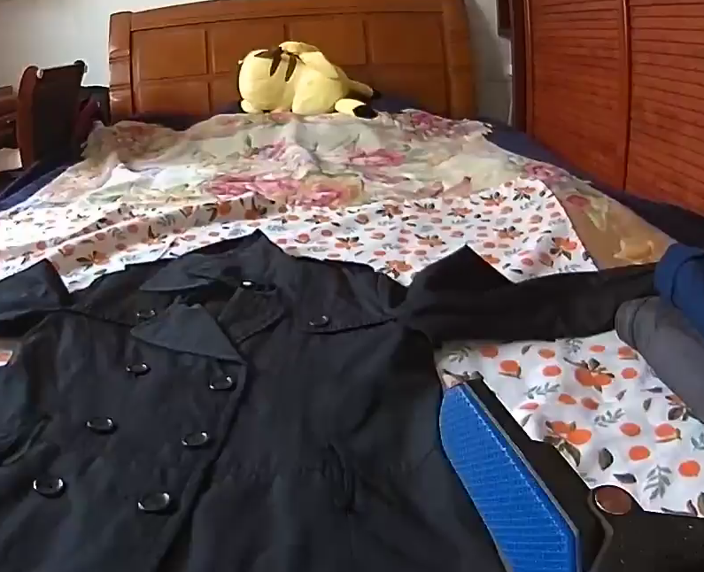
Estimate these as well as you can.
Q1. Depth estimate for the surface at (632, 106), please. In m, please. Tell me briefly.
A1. Approximately 1.08 meters.

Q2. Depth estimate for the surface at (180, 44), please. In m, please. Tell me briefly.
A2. Approximately 1.88 meters.

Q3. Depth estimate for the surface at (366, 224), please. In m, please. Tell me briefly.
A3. Approximately 0.95 meters.

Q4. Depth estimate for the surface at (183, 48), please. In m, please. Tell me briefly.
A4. Approximately 1.88 meters.

